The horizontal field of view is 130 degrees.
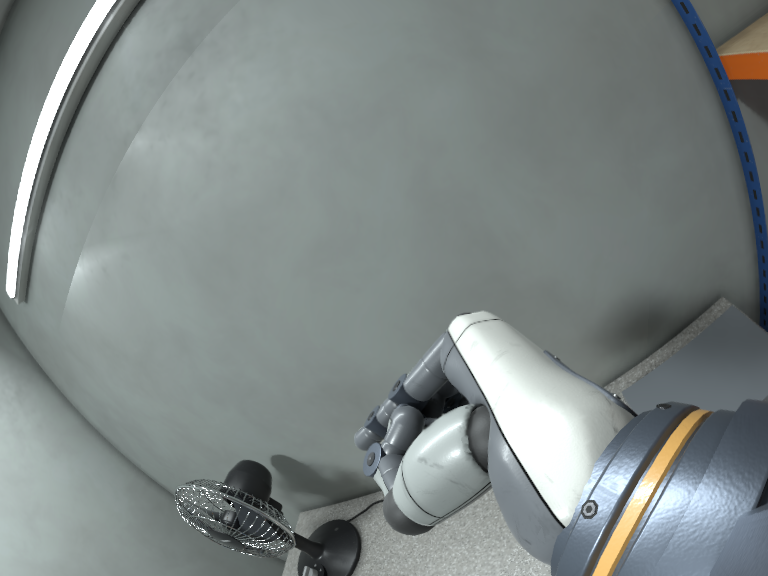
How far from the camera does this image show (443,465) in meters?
0.09

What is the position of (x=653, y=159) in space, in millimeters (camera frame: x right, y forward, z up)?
(396, 359, 189)

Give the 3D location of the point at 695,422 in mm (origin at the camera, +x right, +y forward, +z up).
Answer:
(63, 44, -27)

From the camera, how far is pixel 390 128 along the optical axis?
1.290ft

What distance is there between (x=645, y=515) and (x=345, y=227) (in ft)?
1.47

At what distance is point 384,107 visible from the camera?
38.2cm

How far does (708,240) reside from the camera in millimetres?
392

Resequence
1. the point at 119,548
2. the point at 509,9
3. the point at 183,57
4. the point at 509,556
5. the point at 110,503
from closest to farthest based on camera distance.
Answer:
1. the point at 509,9
2. the point at 183,57
3. the point at 509,556
4. the point at 119,548
5. the point at 110,503

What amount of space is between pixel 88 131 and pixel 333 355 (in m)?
0.63

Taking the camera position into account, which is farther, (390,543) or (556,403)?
(390,543)

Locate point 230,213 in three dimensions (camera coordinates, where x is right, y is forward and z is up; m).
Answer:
(-0.229, 0.461, 0.111)

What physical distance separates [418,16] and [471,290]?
384 mm

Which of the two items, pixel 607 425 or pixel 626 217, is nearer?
pixel 607 425

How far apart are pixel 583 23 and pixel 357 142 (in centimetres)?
35.9

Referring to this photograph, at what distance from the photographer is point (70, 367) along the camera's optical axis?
0.71 m

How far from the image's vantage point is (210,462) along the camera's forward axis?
2.543ft

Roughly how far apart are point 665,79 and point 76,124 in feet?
3.31

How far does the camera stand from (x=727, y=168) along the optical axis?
1.092ft

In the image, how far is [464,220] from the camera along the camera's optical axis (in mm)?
436

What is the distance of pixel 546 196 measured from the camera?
40.8cm

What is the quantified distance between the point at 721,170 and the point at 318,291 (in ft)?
2.35

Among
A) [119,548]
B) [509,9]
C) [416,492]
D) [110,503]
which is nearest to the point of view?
[416,492]

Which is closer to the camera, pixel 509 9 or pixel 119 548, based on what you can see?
pixel 509 9
